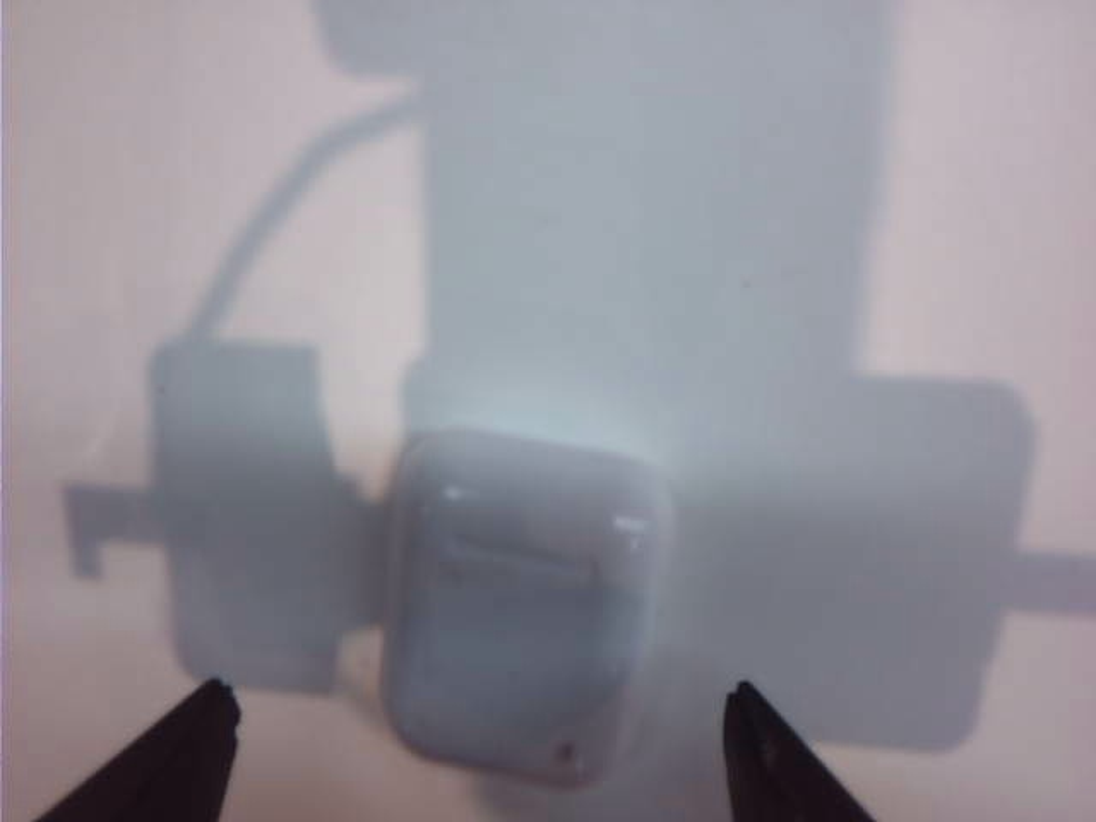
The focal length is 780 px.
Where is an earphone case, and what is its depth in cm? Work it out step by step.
Pixel: (523, 600)
Opposite edges: (479, 770), (541, 438)
Apparent size = √((541 - 479)² + (770 - 438)²) = 338 px
Physical size ≈ 5.6 cm
Distance from the camera = focal length × physical size / apparent size = 780 × 5.6 / 338 = 12.9 cm
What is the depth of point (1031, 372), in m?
0.12
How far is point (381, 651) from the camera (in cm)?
13.6
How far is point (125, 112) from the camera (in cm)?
12.7
